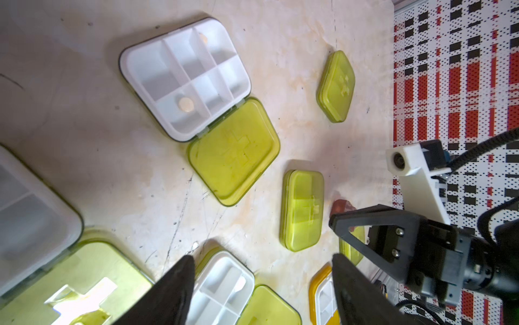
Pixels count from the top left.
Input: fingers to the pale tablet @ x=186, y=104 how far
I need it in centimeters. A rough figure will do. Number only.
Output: 12
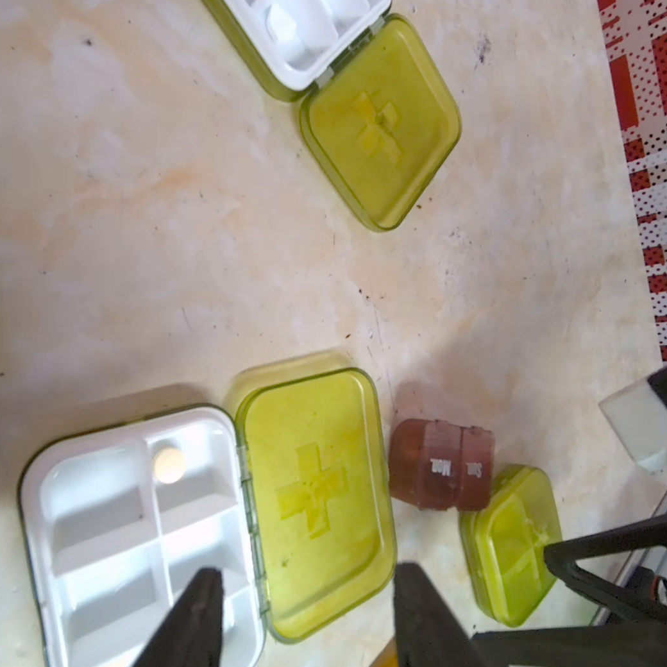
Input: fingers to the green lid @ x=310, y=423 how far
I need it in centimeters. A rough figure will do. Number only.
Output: 10
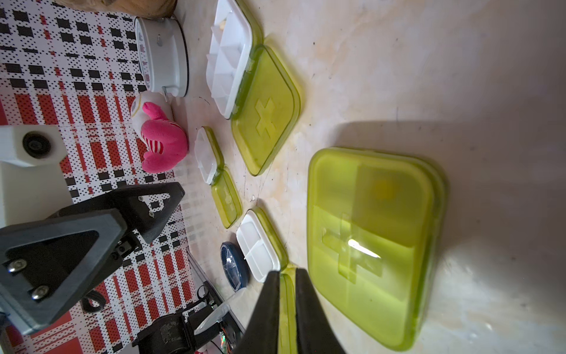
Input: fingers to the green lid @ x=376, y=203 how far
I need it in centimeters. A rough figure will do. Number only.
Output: 6
